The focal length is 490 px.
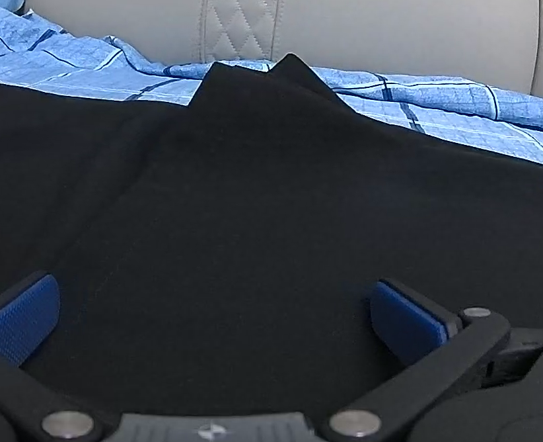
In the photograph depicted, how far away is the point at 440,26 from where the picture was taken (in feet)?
1.54

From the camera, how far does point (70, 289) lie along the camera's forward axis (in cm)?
15.3

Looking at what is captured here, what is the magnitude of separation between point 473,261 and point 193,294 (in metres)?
0.11

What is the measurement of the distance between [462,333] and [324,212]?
11.5 cm

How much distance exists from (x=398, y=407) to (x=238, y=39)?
49.3cm

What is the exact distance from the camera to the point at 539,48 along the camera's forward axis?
470 millimetres

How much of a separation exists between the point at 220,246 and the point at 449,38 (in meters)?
0.41

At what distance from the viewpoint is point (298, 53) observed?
0.49 metres

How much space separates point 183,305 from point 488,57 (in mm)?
455

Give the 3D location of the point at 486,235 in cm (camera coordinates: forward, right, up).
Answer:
(19.2, 8.9, -0.8)

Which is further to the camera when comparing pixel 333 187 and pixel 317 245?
pixel 333 187

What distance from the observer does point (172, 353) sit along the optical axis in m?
0.14

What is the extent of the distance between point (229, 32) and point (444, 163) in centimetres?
35.7

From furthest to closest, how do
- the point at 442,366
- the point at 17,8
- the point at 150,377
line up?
the point at 17,8
the point at 150,377
the point at 442,366

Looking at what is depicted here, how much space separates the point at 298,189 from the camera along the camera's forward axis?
0.681 ft

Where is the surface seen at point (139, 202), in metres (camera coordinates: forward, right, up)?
(0.194, -0.052, 0.007)

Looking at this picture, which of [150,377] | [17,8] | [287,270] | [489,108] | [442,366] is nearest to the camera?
[442,366]

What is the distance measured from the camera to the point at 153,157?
0.22 metres

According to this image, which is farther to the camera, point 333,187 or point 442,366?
point 333,187

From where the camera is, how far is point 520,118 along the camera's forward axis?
1.404ft

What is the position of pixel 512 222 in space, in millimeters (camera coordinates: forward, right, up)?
(196, 104, -3)

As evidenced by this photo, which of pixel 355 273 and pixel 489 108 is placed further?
pixel 489 108

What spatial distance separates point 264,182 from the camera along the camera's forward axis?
210mm
